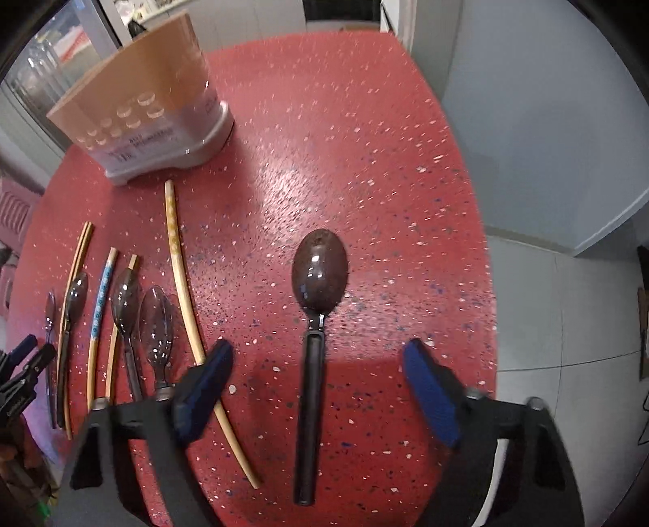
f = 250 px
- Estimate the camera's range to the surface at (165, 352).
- 12 cm.
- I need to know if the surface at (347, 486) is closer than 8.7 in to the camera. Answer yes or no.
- Yes.
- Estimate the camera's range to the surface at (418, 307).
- 12 cm.
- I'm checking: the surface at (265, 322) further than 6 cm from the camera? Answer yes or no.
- Yes.
